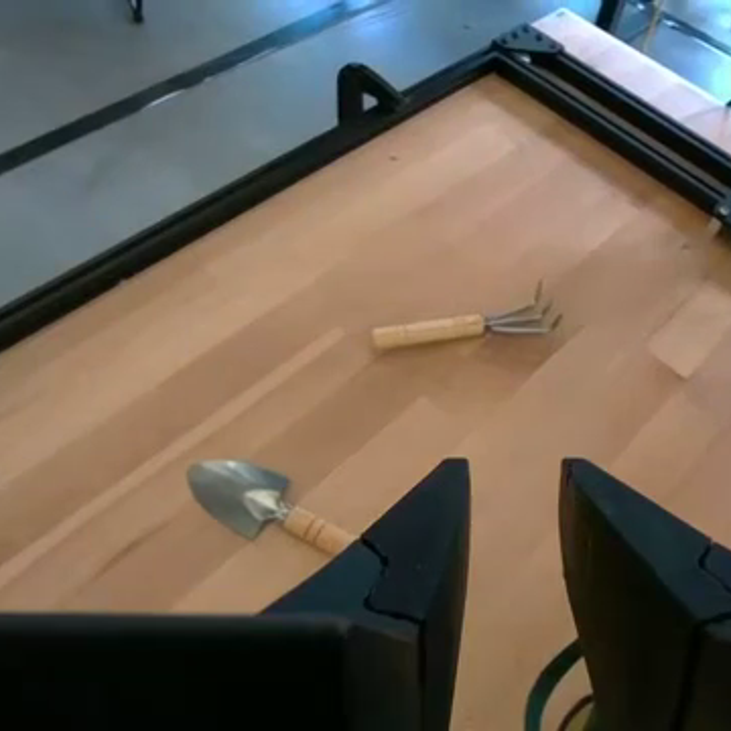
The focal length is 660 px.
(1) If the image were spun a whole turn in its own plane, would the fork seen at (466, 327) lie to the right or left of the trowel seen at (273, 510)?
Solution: Right.
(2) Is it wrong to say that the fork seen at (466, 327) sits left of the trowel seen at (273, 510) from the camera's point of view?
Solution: Yes.
